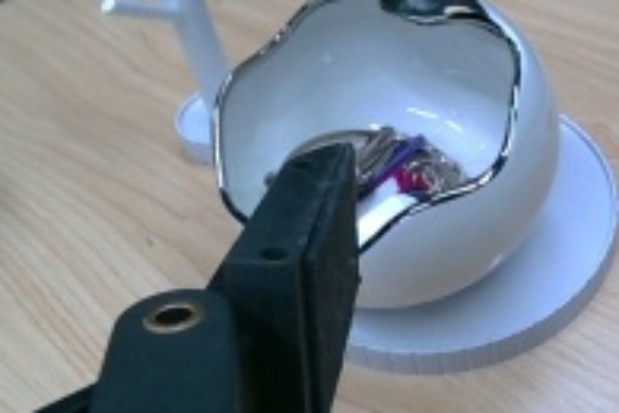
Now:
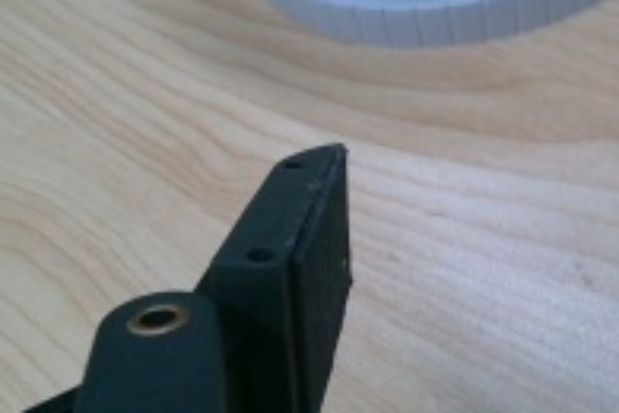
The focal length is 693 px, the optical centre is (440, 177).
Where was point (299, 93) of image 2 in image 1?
hidden
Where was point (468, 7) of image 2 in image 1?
[429, 355]
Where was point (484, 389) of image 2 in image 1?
out of view
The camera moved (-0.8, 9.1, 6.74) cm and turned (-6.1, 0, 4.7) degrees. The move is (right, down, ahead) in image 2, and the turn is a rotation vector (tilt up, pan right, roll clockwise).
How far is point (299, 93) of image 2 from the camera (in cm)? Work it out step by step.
Same point in image 1: hidden, so can't triangulate
Estimated depth ≈ 21.4 cm
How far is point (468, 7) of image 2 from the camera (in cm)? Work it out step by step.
Same point in image 1: (429, 355)
Lens distortion: small
With the camera's turn undone = (429, 355) rotated by (6.1, 0, -4.7) degrees = (441, 279)
Parallax in y = 279 − 7 = 272 px
Pixels from centre = 279 − 177 = 102 px
Depth = (focal length × move down − pixels from centre × move ahead) / parallax = (693 × 9.1 − 102 × 6.74) / 272 = (6306.3 − 687.48) / 272 = 5618.82 / 272 = 20.7 cm
